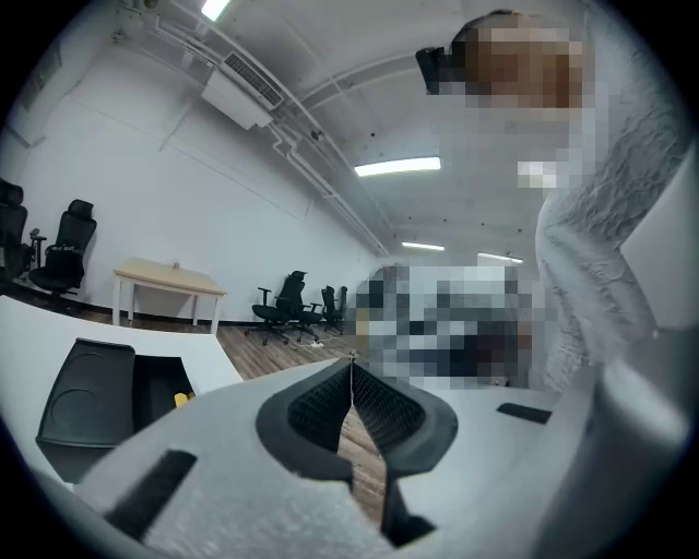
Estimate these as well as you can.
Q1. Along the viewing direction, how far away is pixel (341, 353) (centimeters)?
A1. roughly 245 centimetres

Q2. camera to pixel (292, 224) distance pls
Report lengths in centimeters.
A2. roughly 274 centimetres

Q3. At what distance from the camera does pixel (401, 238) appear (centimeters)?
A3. roughly 567 centimetres

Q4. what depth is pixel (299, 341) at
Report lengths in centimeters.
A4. roughly 246 centimetres

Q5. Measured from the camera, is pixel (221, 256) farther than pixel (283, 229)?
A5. no

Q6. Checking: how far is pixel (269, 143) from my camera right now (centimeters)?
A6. roughly 201 centimetres

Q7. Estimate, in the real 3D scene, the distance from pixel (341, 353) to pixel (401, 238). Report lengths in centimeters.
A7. roughly 457 centimetres

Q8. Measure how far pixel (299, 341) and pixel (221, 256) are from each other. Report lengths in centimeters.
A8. roughly 171 centimetres

